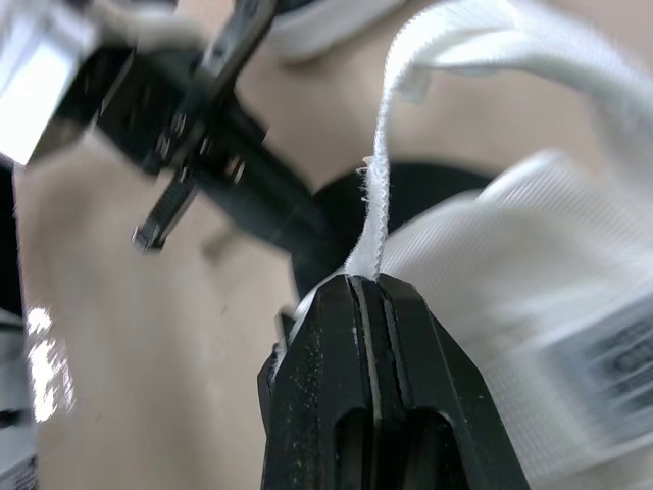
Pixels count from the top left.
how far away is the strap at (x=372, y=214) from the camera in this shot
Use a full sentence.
The estimated depth of the strap at (x=372, y=214) from the camera is 8.8 cm.
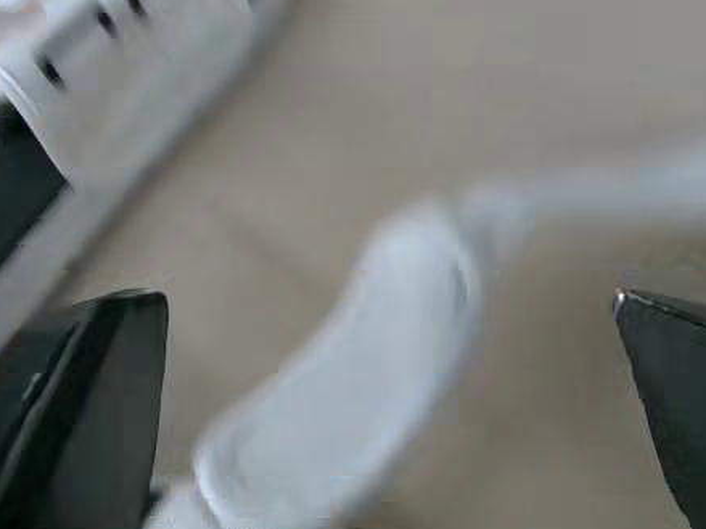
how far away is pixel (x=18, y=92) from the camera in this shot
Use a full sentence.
The estimated depth of pixel (x=18, y=92) from the camera is 21.6 cm.
